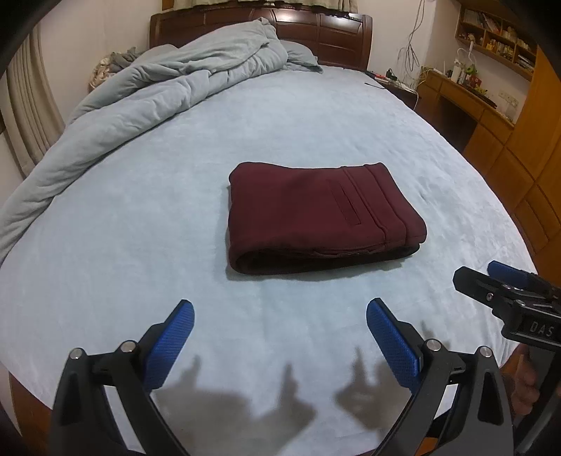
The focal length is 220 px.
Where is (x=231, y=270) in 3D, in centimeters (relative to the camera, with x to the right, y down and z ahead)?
(-6.8, 4.4, 29.5)

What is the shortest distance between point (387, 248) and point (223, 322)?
0.758 ft

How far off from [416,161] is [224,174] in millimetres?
513

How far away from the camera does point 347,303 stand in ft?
0.907

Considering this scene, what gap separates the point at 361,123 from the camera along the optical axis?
2.013 feet

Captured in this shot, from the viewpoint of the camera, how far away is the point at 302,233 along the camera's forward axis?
251mm

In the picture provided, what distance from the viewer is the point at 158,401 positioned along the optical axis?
174 millimetres

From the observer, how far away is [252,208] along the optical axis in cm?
28.8

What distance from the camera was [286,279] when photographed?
293 millimetres

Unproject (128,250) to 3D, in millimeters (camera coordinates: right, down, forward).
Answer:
(-248, 20, 292)

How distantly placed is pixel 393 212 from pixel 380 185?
0.070 m

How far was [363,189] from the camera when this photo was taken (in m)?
0.337

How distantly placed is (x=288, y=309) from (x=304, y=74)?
1205mm

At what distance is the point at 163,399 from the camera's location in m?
0.178

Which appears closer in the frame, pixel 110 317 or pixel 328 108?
pixel 110 317

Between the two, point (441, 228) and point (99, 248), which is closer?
point (99, 248)

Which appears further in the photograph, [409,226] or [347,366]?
[409,226]
